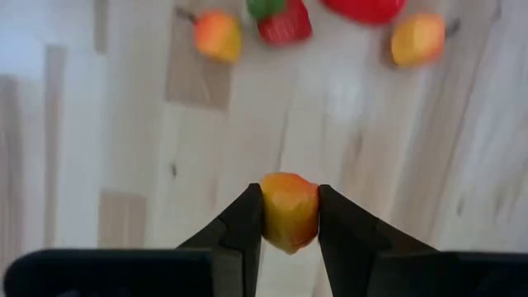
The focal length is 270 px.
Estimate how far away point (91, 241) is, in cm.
21.4
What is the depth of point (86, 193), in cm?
20.7
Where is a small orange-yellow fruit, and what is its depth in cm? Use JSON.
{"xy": [289, 190], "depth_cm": 9.5}
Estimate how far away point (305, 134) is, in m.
0.193
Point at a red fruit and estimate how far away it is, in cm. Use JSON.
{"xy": [285, 29], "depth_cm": 15.6}
